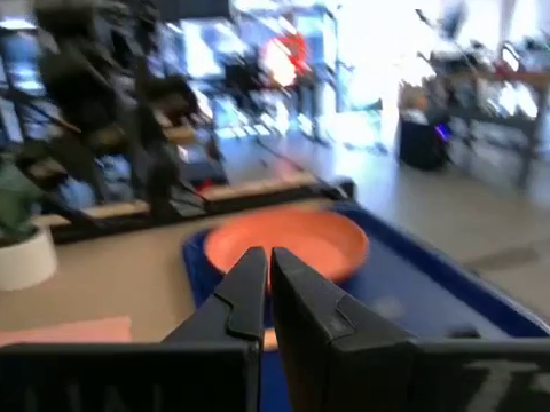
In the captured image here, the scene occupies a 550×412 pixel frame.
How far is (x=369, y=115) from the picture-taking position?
4.496m

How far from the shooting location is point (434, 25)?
3870mm

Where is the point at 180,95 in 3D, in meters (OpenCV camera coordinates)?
(-0.096, -0.111, 0.366)

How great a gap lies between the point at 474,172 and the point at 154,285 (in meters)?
3.543

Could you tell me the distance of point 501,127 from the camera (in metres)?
3.480

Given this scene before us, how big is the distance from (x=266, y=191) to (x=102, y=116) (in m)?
0.506

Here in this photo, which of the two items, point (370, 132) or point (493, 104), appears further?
point (370, 132)

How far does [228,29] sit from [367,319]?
164.84 inches

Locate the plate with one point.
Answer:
(284,243)

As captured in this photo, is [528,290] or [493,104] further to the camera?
[493,104]

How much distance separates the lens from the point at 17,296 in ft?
1.663

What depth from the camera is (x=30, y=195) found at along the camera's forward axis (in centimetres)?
52.7

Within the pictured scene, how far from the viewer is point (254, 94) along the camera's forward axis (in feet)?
13.096

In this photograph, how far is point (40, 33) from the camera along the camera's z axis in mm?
315

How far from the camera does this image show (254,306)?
0.229 ft

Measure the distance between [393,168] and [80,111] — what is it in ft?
11.803

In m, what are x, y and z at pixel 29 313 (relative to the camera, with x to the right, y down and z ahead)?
(-0.333, 0.145, 0.473)

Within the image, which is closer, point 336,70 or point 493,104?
point 493,104
